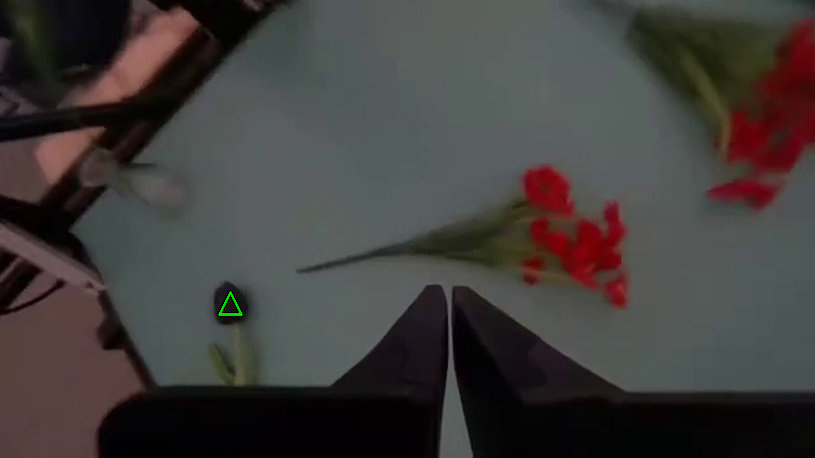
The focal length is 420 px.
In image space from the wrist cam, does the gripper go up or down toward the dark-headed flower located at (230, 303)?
down
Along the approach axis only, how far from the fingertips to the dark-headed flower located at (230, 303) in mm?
288
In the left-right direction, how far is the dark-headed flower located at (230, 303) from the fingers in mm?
203 left
